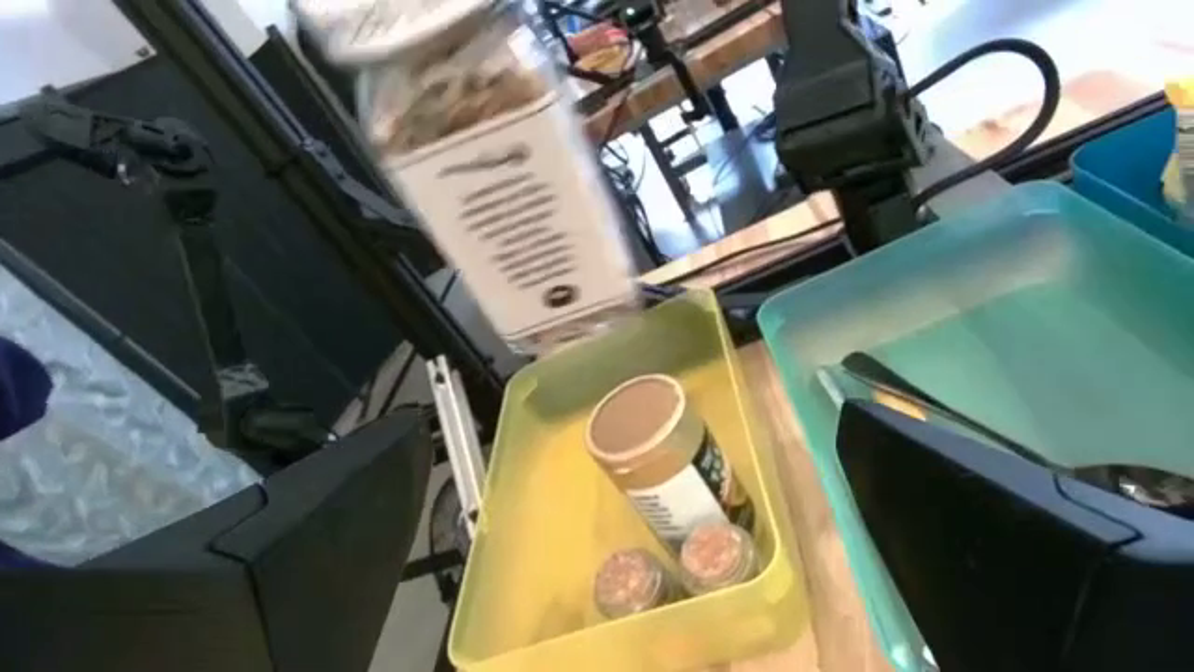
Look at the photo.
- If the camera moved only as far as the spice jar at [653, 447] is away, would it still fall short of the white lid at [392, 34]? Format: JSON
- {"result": "no"}
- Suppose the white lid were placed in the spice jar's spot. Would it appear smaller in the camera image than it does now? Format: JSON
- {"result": "yes"}
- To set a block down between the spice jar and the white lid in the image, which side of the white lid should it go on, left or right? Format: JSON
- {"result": "right"}
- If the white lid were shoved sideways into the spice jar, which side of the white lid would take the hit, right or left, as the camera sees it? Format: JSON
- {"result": "right"}
